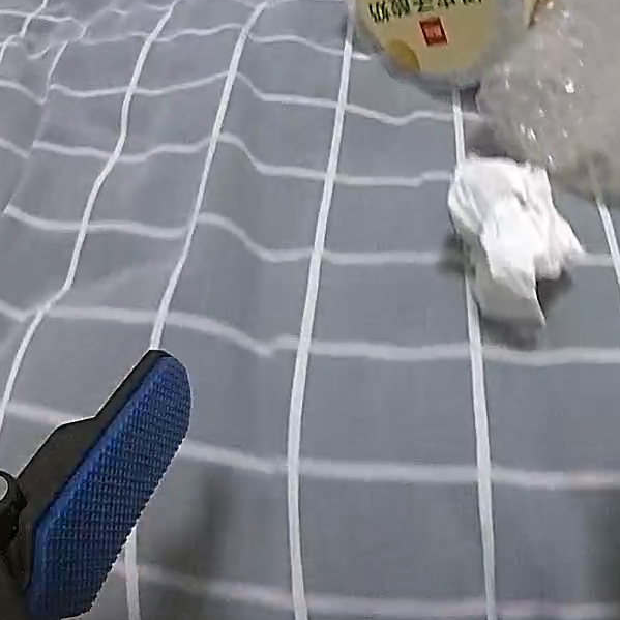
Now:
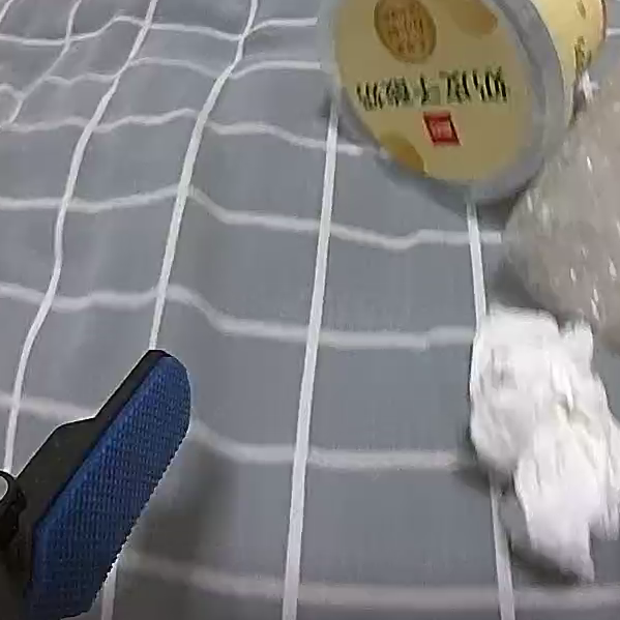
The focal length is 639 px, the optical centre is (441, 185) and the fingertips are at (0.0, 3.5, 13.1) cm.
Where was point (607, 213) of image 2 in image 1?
[552, 70]
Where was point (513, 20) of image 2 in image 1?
out of view
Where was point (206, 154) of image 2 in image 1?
[248, 57]
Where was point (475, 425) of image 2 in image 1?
[451, 201]
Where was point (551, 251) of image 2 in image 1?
[513, 106]
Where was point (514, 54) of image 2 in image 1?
out of view
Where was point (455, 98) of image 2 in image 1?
[444, 5]
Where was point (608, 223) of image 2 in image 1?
[553, 76]
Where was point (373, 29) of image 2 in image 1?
out of view
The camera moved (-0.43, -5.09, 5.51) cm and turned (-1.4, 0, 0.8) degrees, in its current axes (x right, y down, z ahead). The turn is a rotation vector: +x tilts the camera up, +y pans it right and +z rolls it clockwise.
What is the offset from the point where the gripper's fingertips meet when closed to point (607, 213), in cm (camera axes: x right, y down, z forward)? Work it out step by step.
Same point in image 1: (552, 70)
Lens distortion: small
Corrected for the turn = (552, 70) rotated by (1.4, 0, -0.8) degrees = (551, 52)
Disparity in y = 52 − 213 = -161 px
Pixels from centre = 52 − 185 = -133 px
Depth = (focal length × move down − pixels from centre × move ahead) ÷ disparity = (639 × (-5.09) − (-133) × 5.51) ÷ (-161) = (-3252.51 − (-732.83)) ÷ (-161) = -2519.68 ÷ (-161) = 15.7 cm
Right of the camera = (x − centre x) × depth ÷ focal length = (607 − 441) × 15.7 ÷ 639 = 4.1 cm
Down from the camera = (y − centre y) × depth ÷ focal length = (213 − 185) × 15.7 ÷ 639 = 0.7 cm
From the fingertips = (right, down, depth) − fingertips = (4.1, 0.7, 15.7) − (0.0, 3.5, 13.1) = (4.1, -2.8, 2.6) cm
Is that point where the fingertips would close? no
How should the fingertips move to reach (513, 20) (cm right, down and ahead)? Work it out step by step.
Same point in image 1: out of view, so can't triangulate
Depth ≈ 16.4 cm
Right of the camera ≈ 1.9 cm
Down from the camera ≈ -4.4 cm
From the fingertips = (right, down, depth) − fingertips = (1.9, -4.4, 16.4) − (0.0, 3.5, 13.1) = (1.9, -7.9, 3.3) cm
Is that point where the fingertips would close? no
